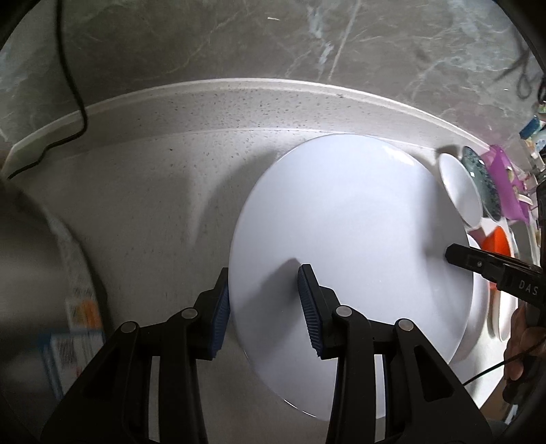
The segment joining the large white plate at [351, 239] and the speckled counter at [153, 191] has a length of 176 millimetres.
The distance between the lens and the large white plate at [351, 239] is 135 millimetres.
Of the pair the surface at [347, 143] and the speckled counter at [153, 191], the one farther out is the speckled counter at [153, 191].
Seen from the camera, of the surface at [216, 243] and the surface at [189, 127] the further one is the surface at [189, 127].
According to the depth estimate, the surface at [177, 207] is 176 millimetres from the camera.
